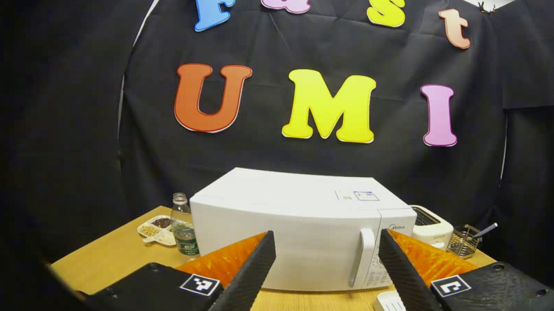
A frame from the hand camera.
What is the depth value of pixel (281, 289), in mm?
372 mm
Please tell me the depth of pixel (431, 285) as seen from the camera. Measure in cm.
6.1 cm
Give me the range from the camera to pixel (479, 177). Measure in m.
0.634 m
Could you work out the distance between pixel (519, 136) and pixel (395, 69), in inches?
26.2 in
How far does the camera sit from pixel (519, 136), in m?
0.496 m
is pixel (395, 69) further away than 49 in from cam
No
